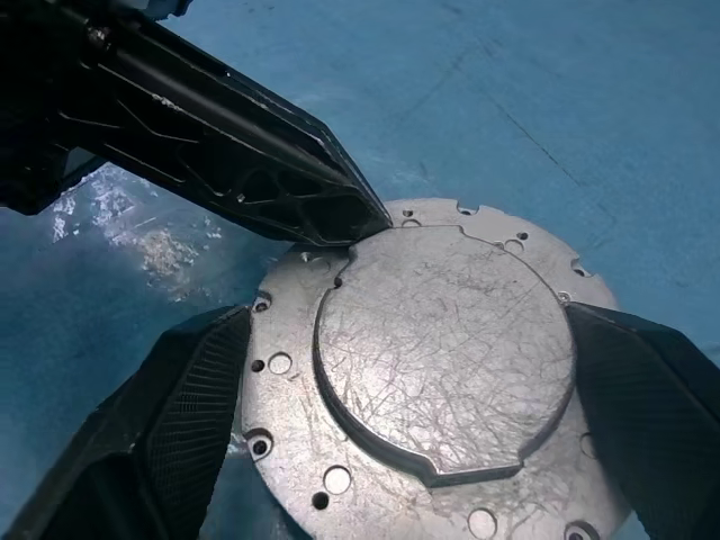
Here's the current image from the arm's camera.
From the lid at pixel x=444, y=350 to the spot at x=52, y=231 it is 15 centimetres.
The camera is separated from the spot at x=429, y=267 by 10 centimetres.
The lid at pixel x=444, y=350 has a depth from the camera of 9 centimetres.
In camera coordinates, the spot at x=127, y=231 has a depth of 16 centimetres.
The distance between the lens and the spot at x=524, y=428 is 8 centimetres.
The spot at x=367, y=110 is at a depth of 20 centimetres.
The spot at x=484, y=77 sits 21 centimetres from the camera.
Behind the spot at x=447, y=514, at a greater camera distance, sits the spot at x=52, y=231, by 8 centimetres.
